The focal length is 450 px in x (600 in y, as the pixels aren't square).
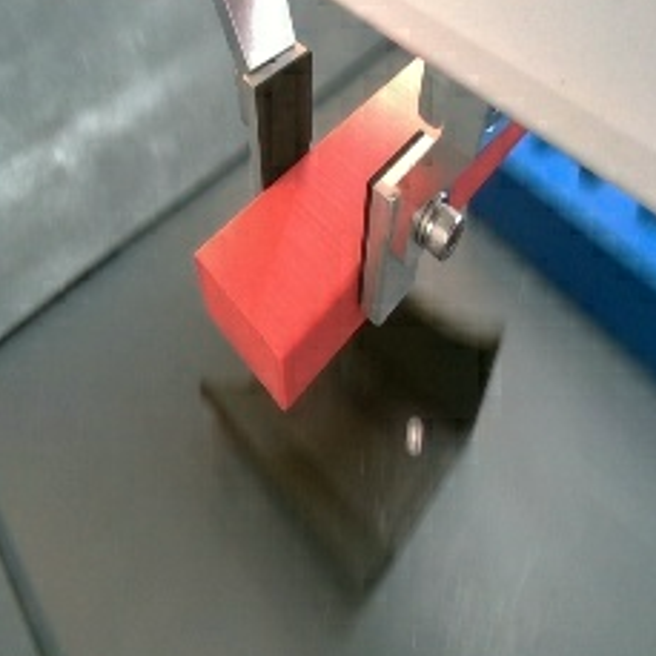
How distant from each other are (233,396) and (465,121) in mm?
188

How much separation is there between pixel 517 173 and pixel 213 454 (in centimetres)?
24.7

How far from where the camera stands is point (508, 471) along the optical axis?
0.260m

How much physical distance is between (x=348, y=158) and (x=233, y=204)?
9.82 inches

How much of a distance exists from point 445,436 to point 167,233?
0.824 feet

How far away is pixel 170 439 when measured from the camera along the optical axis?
276mm

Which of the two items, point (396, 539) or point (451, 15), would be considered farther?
point (396, 539)

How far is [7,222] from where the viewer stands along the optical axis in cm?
31.9

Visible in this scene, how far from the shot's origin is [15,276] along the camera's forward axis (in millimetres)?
319

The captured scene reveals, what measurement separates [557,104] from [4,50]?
40.3 cm

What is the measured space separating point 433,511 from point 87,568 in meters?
0.193

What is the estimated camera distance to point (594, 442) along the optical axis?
26.6 centimetres

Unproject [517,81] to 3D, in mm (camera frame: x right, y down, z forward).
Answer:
(28, -28, 67)

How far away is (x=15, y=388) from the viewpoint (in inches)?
11.76

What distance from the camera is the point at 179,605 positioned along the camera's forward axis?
229 mm

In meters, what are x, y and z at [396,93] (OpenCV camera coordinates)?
(0.025, -0.065, 0.165)

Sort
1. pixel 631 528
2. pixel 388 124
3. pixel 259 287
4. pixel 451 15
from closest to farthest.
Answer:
pixel 451 15 → pixel 259 287 → pixel 388 124 → pixel 631 528

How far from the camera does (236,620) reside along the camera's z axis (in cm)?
22.5

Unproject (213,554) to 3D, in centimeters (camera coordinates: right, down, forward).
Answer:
(-6.3, 9.3, 24.1)

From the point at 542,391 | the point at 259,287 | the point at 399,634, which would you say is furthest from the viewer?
the point at 542,391

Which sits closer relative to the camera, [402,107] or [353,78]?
[402,107]

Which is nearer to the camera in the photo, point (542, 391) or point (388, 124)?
point (388, 124)

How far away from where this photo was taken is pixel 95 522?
25.1 centimetres
